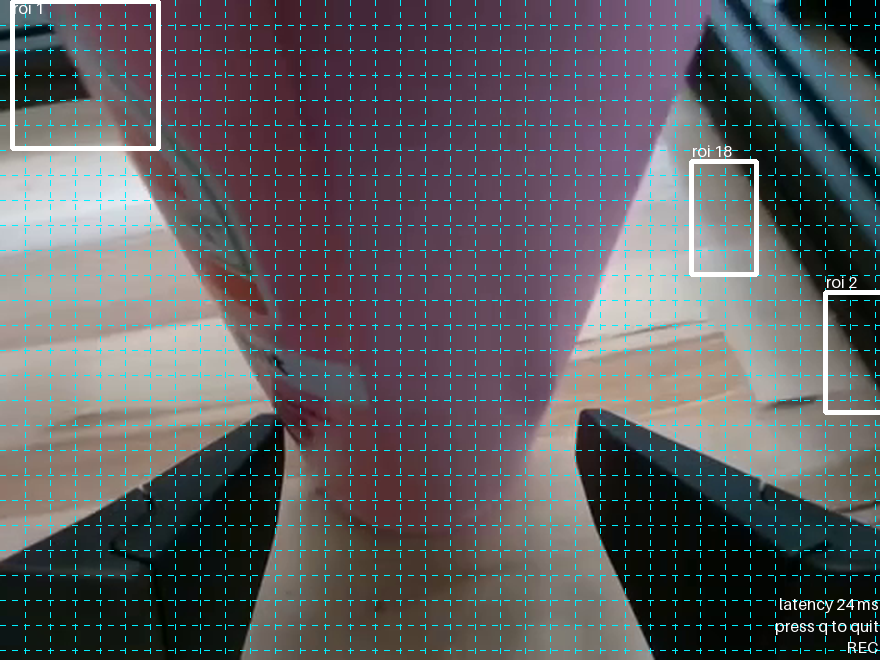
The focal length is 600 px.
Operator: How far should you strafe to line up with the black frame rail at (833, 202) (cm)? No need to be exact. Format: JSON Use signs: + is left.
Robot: {"left_cm": -10}
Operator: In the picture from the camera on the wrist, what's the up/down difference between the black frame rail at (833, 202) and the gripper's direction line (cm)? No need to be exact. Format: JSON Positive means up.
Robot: {"up_cm": 3}
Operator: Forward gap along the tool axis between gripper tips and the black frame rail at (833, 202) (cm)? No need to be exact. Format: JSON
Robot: {"result_cm": 5}
